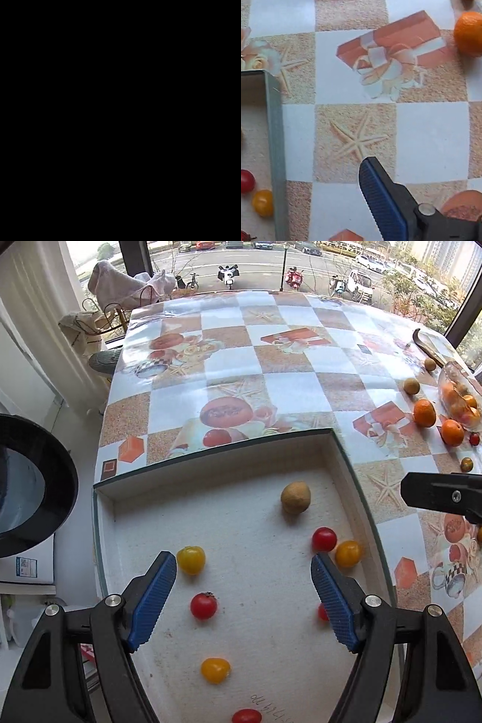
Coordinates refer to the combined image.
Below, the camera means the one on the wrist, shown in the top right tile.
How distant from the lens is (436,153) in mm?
191

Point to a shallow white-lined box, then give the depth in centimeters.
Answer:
(275, 127), 16.7 centimeters

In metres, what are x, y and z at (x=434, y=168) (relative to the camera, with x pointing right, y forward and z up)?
(0.062, 0.189, -0.039)

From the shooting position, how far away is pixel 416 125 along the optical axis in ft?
0.630

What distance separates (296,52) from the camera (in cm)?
19.6

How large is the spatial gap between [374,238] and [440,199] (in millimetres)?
62

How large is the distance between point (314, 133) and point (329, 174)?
3.5 cm

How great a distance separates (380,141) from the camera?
191mm

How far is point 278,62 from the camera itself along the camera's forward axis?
195 mm

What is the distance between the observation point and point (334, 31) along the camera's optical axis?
19.8cm

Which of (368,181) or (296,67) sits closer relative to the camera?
(368,181)

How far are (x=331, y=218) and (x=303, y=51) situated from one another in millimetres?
142

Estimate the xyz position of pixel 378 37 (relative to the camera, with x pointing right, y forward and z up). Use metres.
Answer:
(0.017, 0.198, 0.069)

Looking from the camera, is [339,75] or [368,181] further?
[339,75]

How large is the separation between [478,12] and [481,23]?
48 mm

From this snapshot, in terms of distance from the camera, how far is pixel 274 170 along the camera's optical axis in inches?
6.18

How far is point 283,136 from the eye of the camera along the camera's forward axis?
0.619 ft

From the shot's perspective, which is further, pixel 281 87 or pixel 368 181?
pixel 281 87
